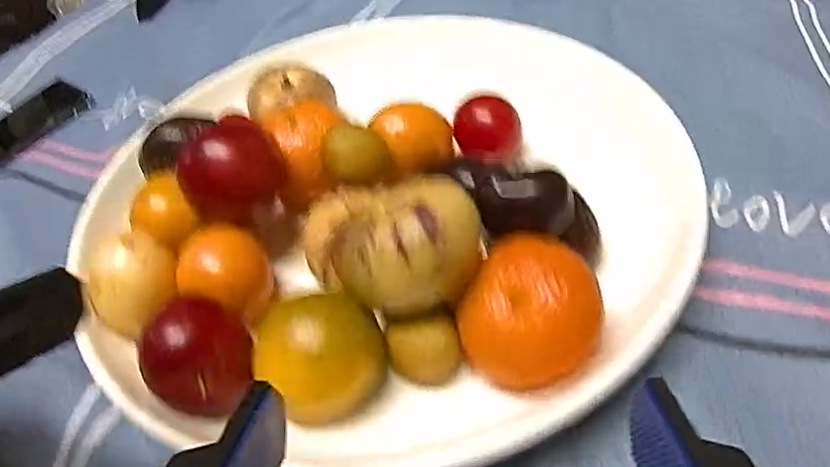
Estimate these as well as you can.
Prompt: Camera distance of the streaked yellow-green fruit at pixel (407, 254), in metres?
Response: The streaked yellow-green fruit at pixel (407, 254) lies at roughly 0.162 m from the camera.

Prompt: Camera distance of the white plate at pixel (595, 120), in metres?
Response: The white plate at pixel (595, 120) lies at roughly 0.269 m from the camera.

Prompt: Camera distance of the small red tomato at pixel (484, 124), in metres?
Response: The small red tomato at pixel (484, 124) lies at roughly 0.256 m from the camera.

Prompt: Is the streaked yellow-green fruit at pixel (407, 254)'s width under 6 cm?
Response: yes

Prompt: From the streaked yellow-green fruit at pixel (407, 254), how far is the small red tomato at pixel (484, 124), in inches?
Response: The distance of the streaked yellow-green fruit at pixel (407, 254) from the small red tomato at pixel (484, 124) is about 4.3 in.

